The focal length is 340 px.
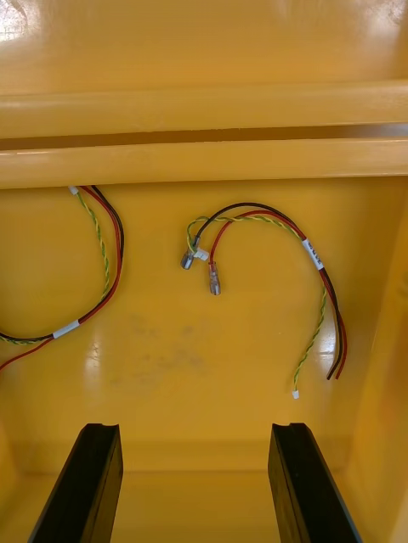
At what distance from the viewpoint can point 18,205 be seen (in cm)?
20.6

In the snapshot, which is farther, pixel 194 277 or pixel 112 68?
pixel 194 277

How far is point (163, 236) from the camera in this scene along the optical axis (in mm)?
213

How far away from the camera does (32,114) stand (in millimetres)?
128

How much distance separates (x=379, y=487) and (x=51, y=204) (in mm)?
309

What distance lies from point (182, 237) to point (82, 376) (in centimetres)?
13.8

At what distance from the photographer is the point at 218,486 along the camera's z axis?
29.6cm

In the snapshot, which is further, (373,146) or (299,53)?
(299,53)

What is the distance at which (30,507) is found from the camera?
0.284 meters

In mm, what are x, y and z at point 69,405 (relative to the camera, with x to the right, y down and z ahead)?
(-104, 111, 273)

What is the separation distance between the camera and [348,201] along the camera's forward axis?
0.204 m

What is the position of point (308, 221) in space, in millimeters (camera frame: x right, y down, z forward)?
(70, -31, 209)

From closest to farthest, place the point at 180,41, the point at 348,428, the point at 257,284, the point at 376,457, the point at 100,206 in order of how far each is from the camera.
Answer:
the point at 180,41 → the point at 100,206 → the point at 257,284 → the point at 376,457 → the point at 348,428

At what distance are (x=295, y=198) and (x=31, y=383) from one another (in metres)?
0.240

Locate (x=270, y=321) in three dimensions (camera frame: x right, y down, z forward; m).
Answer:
(0.052, 0.036, 0.238)

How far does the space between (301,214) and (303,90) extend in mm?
93

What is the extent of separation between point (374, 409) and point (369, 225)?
144 mm

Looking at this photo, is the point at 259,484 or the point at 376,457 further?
the point at 259,484

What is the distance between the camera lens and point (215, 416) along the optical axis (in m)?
0.276

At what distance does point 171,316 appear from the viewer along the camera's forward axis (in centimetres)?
23.6

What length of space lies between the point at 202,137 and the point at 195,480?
29.6 centimetres

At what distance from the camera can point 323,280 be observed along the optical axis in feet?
0.727

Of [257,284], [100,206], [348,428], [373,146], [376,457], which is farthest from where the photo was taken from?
[348,428]
